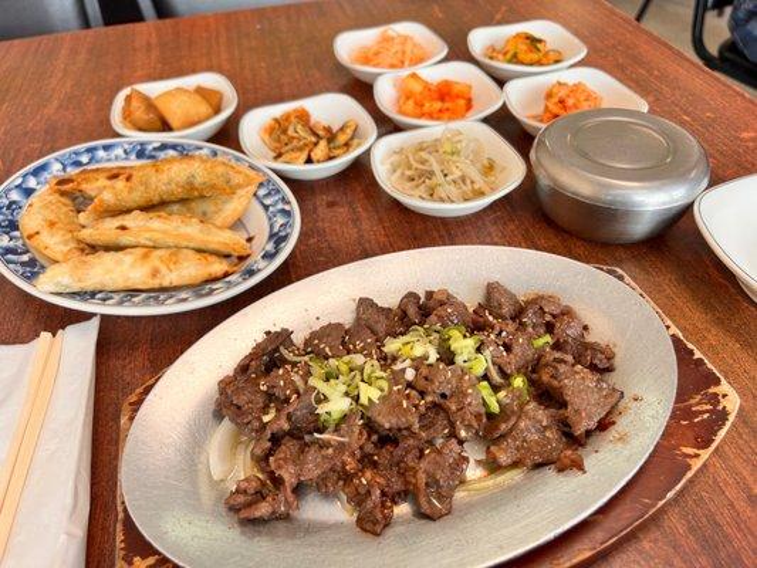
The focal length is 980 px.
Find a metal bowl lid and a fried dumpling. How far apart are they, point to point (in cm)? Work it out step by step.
Metal bowl lid: at (621, 159), depth ≈ 57.2 cm
Fried dumpling: at (134, 270), depth ≈ 54.2 cm
Difference in the image plane ≈ 28.4 cm
Depth difference = 57.2 - 54.2 = 3.0 cm
Straight-line distance = √(difference in the image plane² + depth difference²) = √(28.4² + 3.0²) = 28.6 cm
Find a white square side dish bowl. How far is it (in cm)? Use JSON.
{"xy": [432, 132], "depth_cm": 65.9}
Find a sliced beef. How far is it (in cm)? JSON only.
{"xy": [415, 405], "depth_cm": 48.1}
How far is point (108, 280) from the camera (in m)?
0.538
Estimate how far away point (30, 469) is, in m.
0.470
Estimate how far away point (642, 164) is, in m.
0.570
